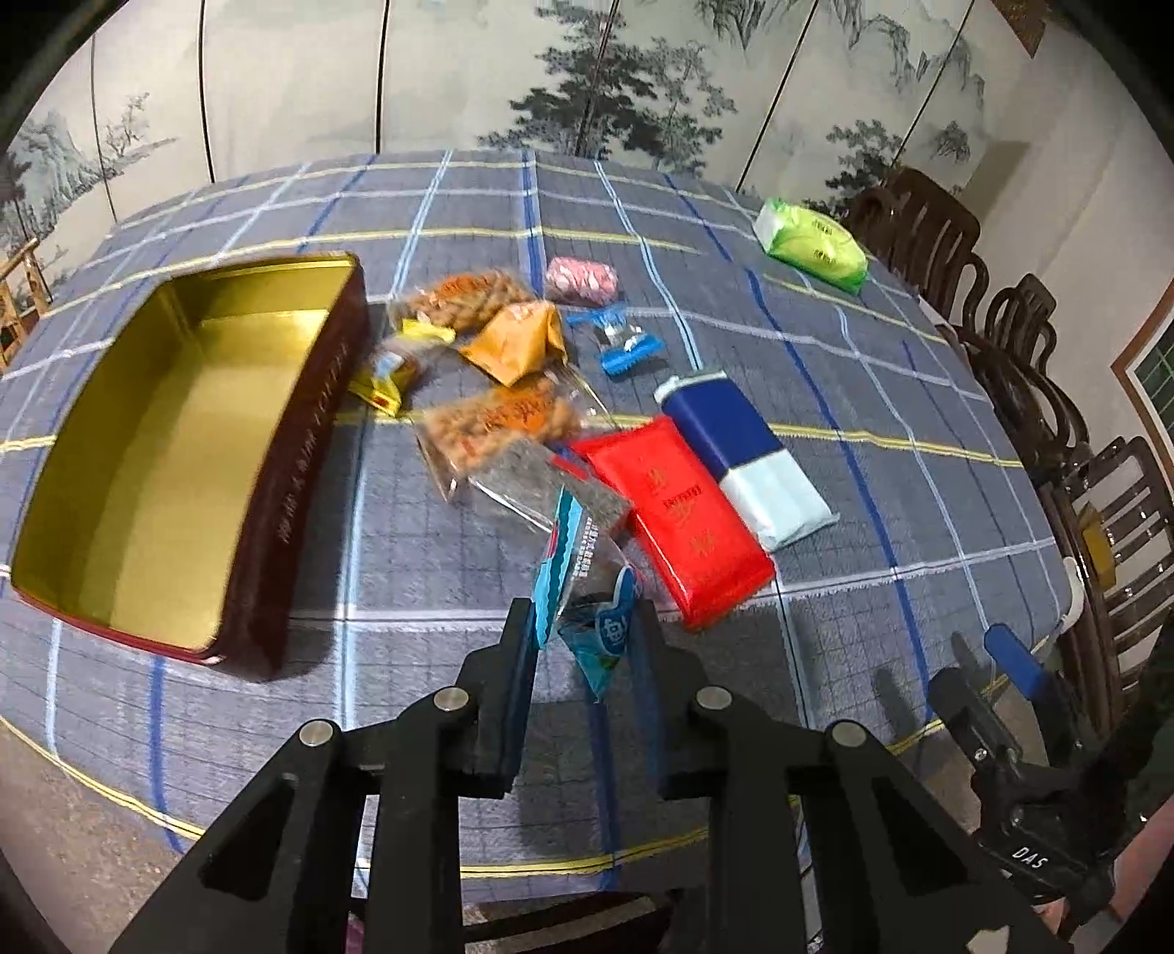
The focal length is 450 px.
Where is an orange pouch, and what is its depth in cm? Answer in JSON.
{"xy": [517, 340], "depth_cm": 22.6}
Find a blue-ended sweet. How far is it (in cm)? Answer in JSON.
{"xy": [621, 344], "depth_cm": 26.9}
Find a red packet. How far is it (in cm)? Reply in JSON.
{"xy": [676, 514], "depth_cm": 21.4}
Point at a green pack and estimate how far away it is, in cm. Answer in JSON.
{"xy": [811, 245], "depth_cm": 41.4}
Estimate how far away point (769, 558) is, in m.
0.22
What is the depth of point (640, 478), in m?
0.22
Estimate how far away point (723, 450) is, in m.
0.24
